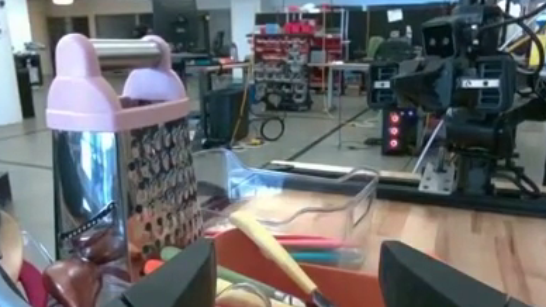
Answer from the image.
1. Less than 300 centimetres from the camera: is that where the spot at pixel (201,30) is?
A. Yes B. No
B.
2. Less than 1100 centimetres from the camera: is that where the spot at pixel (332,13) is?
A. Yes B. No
A.
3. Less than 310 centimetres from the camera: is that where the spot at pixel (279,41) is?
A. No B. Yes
A.
